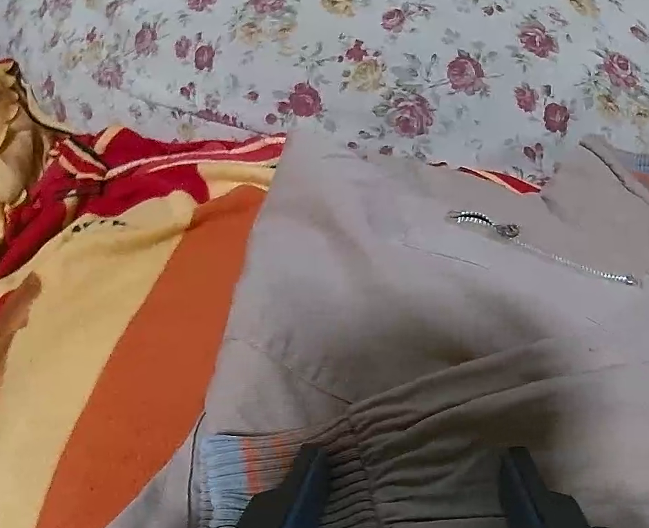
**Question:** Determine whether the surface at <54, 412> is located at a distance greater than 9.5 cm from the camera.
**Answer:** Yes

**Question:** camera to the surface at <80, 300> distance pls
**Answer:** 18.6 cm

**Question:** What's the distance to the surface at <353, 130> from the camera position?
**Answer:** 29.1 cm

